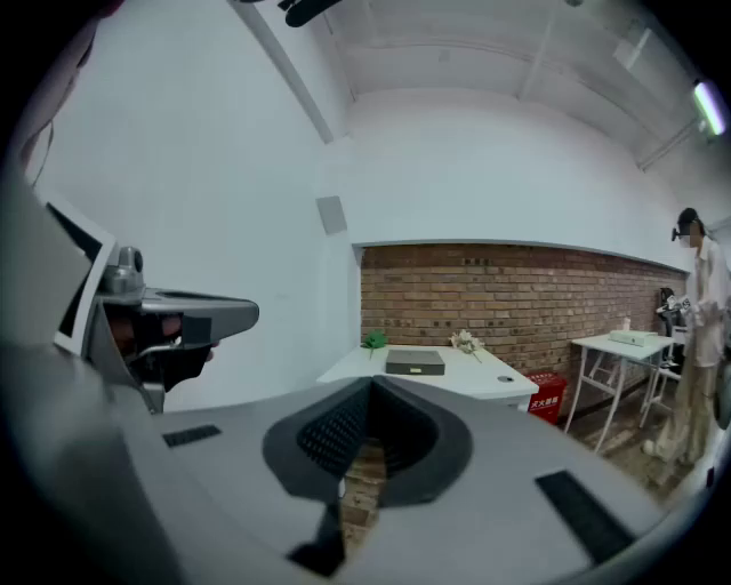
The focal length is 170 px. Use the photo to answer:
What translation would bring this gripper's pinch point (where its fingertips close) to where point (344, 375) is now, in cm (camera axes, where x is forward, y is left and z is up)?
(53.0, 10.1, -28.0)

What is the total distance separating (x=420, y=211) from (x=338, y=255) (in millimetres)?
584

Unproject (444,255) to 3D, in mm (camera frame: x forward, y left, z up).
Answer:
(1108, -499, 245)

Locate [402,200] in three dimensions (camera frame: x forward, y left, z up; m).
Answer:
(1.027, -0.200, 0.587)

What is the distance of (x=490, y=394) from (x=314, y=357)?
844mm

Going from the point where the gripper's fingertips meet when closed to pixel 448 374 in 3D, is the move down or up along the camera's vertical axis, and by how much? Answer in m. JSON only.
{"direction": "down", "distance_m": 0.287}

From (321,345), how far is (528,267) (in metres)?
1.49

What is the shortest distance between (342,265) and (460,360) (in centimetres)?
85.0

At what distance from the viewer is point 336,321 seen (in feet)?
3.33

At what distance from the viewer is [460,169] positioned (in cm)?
95.4

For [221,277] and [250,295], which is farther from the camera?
[250,295]

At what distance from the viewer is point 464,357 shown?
0.83 metres

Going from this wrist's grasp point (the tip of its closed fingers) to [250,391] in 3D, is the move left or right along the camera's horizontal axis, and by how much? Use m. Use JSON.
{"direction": "left", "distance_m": 0.419}

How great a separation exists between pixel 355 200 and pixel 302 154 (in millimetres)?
448

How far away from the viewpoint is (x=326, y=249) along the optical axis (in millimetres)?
1066

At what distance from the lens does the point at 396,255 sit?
1181 mm

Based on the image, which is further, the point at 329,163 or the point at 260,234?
the point at 329,163

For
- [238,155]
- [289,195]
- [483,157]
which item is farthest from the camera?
[483,157]

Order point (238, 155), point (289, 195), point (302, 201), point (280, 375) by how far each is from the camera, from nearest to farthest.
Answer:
point (238, 155) → point (280, 375) → point (289, 195) → point (302, 201)

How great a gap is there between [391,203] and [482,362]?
3.466 ft

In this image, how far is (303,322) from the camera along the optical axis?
82.5cm

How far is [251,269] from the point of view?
539 millimetres

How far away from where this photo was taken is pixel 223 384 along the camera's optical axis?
390 mm

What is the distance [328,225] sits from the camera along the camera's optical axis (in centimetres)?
103.8

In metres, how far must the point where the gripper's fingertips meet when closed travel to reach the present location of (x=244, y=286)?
0.59

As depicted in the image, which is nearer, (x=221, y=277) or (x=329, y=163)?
(x=221, y=277)

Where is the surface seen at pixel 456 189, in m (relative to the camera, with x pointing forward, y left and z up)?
(0.956, -0.549, 0.664)
